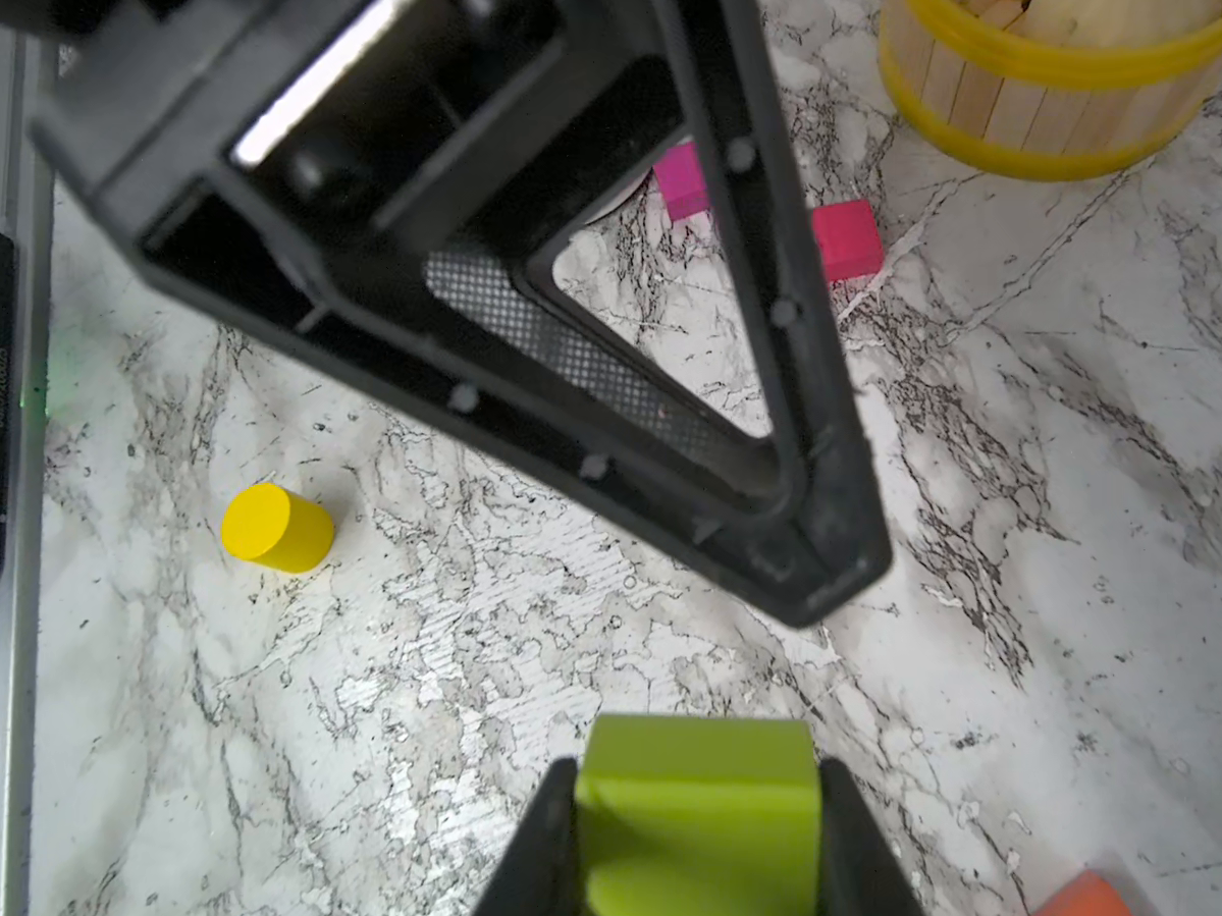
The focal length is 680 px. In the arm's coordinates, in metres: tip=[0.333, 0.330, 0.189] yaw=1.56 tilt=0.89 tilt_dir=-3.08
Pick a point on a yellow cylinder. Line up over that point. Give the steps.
Yellow cylinder: at (279, 529)
Spot straight below the gripper: (696, 800)
Gap right in the picture ~ -0.181 m
Gap up in the picture ~ 0.080 m
Picture right, in the arm's axes = (cos(yaw), sin(yaw)) = (cos(1.56), sin(1.56)) = (0.011, 1.000)
Picture up, in the arm's axes = (-sin(yaw), cos(yaw)) = (-1.000, 0.011)
Move = gap right * picture right + gap up * picture up = -0.181 * (0.011, 1.000) + 0.080 * (-1.000, 0.011) = (-0.082, -0.180) m
Goal = tip + move = (0.333, 0.330) + (-0.082, -0.180) = (0.251, 0.150) m
Length of the move = sqrt((-0.082)**2 + (-0.180)**2) = 0.198 m
Lined up to begin with (within 0.02 m)? 0.198 >= 0.02, so no
